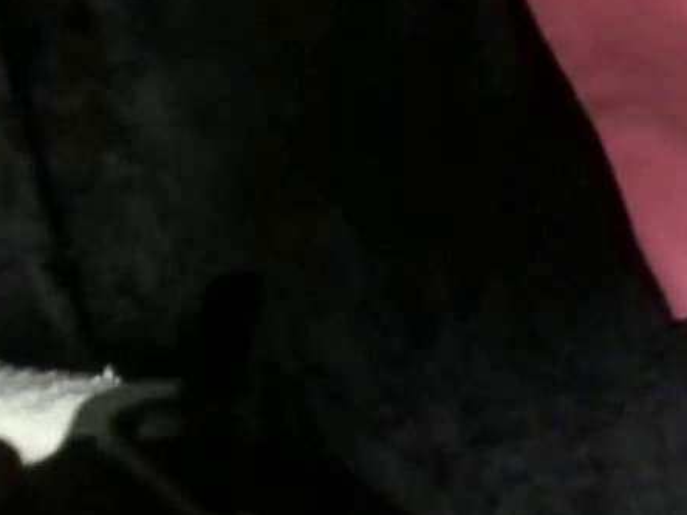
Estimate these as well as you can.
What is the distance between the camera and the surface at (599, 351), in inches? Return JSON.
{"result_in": 9.3}
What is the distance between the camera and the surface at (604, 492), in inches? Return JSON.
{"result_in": 9.7}
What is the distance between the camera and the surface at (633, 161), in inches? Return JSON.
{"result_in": 7.8}
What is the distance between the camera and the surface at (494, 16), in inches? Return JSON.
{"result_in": 8.4}
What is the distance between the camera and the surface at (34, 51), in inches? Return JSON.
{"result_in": 8.2}
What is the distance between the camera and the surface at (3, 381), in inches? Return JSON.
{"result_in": 7.8}
